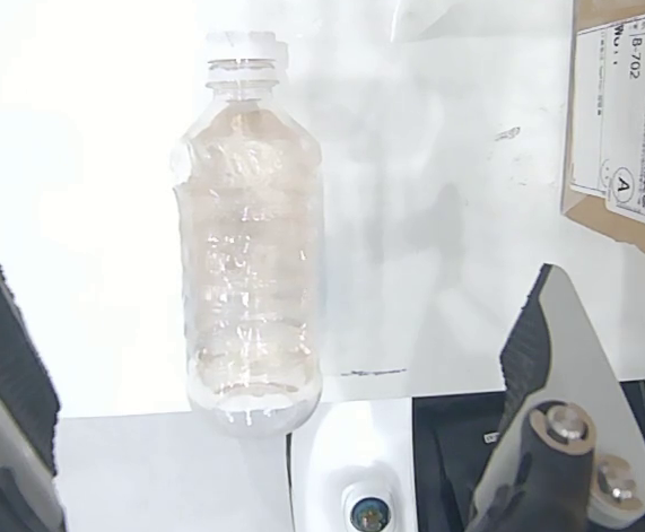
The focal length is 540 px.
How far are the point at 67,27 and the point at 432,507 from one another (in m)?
0.759

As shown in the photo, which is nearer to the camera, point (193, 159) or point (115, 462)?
point (193, 159)

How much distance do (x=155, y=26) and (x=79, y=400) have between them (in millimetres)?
211

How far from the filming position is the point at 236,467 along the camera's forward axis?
106.4cm

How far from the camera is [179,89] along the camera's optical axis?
0.255 meters

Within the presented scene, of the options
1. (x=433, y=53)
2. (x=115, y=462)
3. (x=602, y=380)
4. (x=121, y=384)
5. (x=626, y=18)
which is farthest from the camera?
(x=115, y=462)

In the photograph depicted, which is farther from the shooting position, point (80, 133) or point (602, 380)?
point (80, 133)

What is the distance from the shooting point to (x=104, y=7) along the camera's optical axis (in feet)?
0.782

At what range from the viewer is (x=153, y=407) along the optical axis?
1.018 feet

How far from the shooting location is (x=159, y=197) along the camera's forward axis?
0.271 meters

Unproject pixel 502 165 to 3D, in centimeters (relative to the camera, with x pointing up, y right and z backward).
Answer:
(5.2, 9.2, -28.6)

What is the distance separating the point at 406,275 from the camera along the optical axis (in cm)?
30.1

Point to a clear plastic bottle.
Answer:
(252,241)

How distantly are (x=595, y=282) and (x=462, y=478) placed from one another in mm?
552

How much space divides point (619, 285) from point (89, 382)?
0.306 meters

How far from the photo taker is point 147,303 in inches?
11.41

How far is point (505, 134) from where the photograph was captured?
0.281m

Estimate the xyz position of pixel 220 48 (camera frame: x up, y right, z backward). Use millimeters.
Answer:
(91, -42, -219)
